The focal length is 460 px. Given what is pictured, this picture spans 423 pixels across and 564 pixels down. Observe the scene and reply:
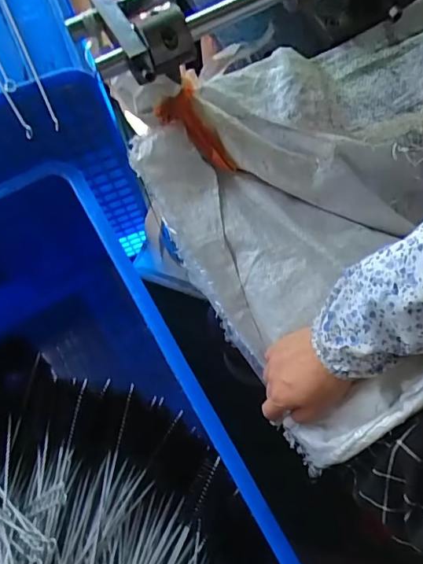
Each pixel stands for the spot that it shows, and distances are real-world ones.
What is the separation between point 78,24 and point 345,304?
1.009 ft

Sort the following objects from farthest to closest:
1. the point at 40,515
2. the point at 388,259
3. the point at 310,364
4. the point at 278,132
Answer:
the point at 40,515
the point at 278,132
the point at 310,364
the point at 388,259

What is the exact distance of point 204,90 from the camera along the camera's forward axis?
44.8 cm

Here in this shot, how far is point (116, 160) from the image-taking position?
2.307ft

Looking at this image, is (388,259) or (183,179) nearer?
(388,259)

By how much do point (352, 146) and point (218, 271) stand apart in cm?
17.1

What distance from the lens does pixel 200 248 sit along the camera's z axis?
47.7 centimetres

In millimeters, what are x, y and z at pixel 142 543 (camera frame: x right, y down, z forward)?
(-80, 309, 509)

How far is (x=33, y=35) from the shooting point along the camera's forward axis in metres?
0.564

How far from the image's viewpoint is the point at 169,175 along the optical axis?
0.463 m

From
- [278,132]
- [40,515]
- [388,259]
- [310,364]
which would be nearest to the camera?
[388,259]

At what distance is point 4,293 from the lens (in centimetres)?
74.4

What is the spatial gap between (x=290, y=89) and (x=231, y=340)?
256mm

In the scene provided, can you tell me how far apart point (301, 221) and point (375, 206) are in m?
0.070

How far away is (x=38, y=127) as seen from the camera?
58.9 centimetres

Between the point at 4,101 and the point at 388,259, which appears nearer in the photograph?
the point at 388,259

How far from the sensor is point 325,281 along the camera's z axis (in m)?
0.423

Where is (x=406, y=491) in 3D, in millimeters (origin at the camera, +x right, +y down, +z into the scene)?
(168, 181, 366)

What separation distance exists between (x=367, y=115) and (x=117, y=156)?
1.222ft

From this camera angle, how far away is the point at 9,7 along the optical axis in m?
0.568

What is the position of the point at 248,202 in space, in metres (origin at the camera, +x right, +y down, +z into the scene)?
(0.037, -0.073, 0.457)

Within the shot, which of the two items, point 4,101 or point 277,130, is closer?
point 277,130

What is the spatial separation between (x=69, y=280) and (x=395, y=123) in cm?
55.1
